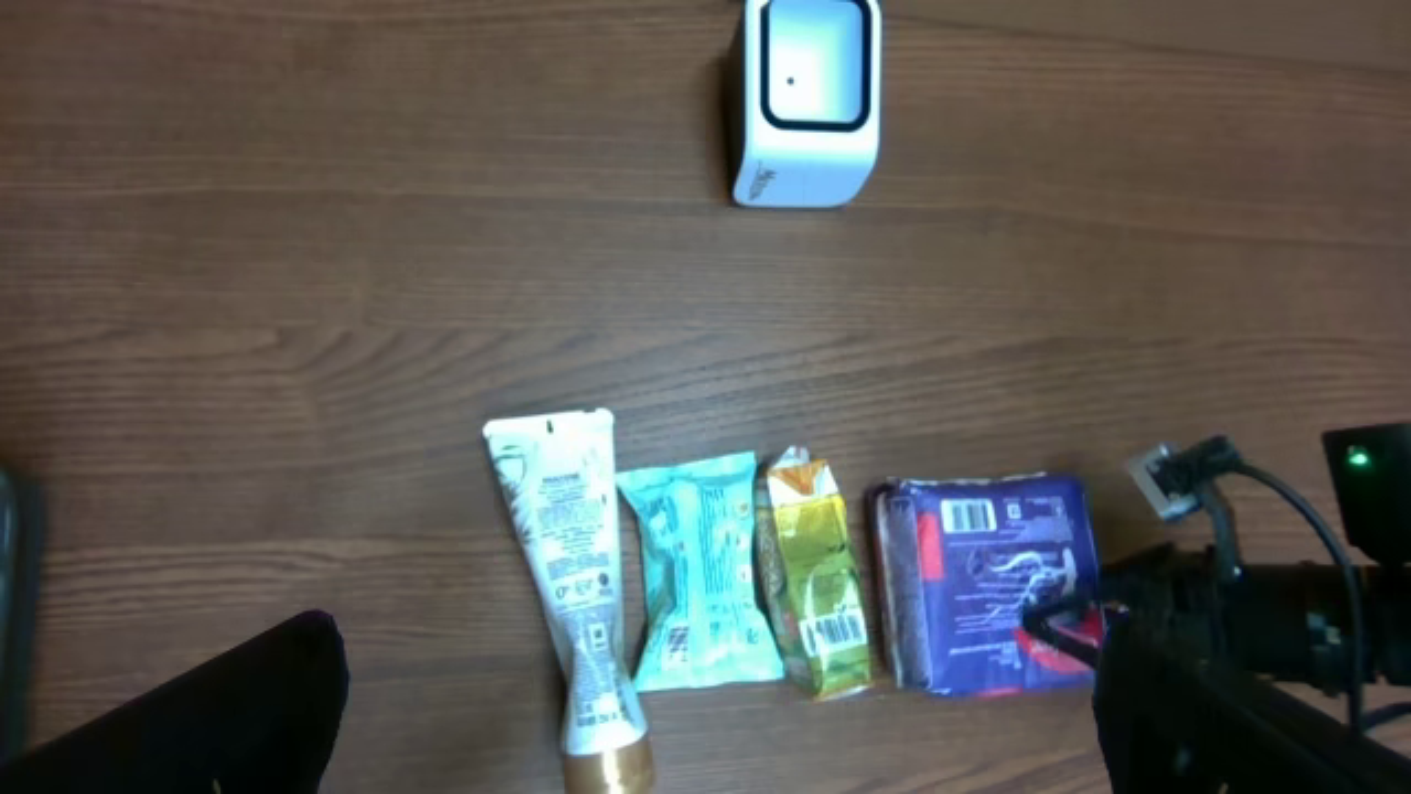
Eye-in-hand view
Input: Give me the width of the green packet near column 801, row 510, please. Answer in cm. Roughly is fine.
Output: About 5 cm
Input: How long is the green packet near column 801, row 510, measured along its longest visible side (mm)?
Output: About 137 mm
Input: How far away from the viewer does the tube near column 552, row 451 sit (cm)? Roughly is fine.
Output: About 41 cm
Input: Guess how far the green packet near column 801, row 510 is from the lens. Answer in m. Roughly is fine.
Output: About 0.42 m
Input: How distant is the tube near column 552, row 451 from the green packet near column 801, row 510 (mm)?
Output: About 149 mm
